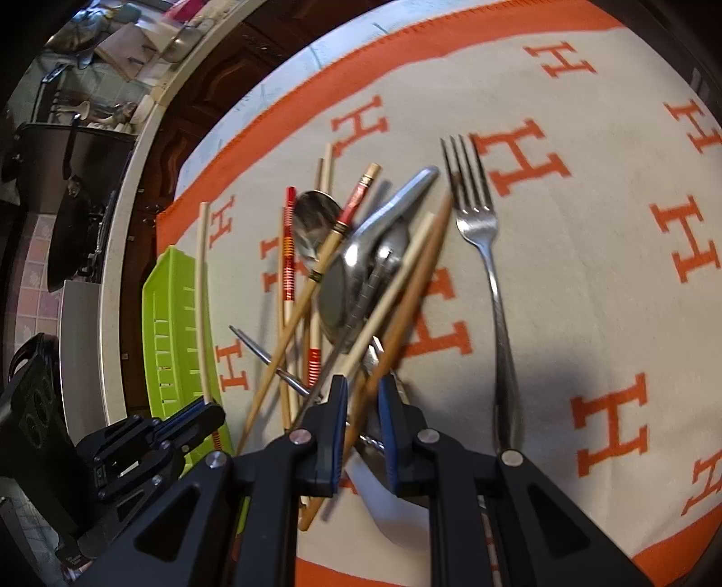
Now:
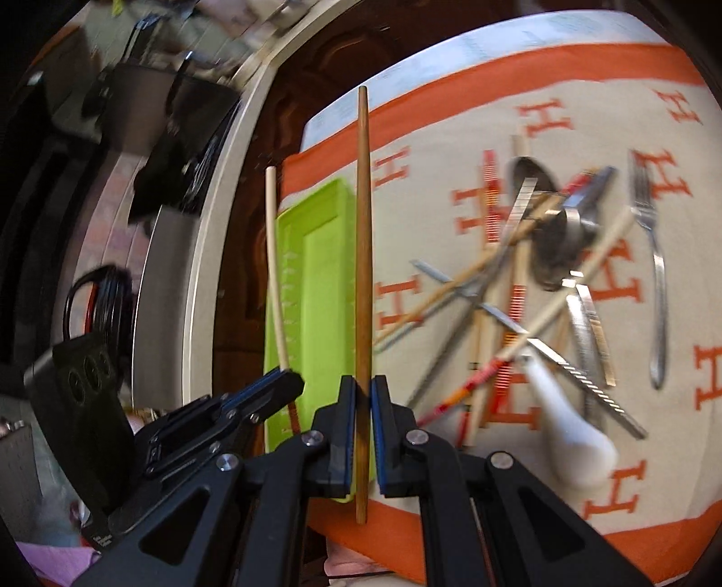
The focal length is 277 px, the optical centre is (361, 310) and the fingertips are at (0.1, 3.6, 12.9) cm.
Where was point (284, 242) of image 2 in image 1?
[152, 309]
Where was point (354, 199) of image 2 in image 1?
[196, 261]
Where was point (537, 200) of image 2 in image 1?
[321, 244]
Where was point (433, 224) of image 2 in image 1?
[248, 281]
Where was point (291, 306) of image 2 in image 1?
[166, 370]
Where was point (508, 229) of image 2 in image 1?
[303, 282]
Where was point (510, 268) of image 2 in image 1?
[307, 328]
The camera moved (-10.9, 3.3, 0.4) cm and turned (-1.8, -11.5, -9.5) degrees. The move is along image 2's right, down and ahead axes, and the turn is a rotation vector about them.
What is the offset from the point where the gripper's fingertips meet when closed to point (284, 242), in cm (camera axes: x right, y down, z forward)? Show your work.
In image 1: (152, 309)
Lens distortion: too large to triangulate
Depth by eye ≈ 32.2 cm
Right of the camera ≈ -9.5 cm
Down from the camera ≈ -8.3 cm
Offset = (right, down, depth) - fingertips = (-9.5, -8.3, 32.2) - (0.1, 3.6, 12.9) = (-9.6, -11.9, 19.3) cm
Is that point where the fingertips would close? no
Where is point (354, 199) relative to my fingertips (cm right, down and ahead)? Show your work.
In image 1: (196, 261)
Lens distortion: too large to triangulate
Depth by eye ≈ 26.0 cm
Right of the camera ≈ -0.7 cm
Down from the camera ≈ -11.1 cm
Offset = (right, down, depth) - fingertips = (-0.7, -11.1, 26.0) - (0.1, 3.6, 12.9) = (-0.8, -14.7, 13.1) cm
Is that point where the fingertips would close? no
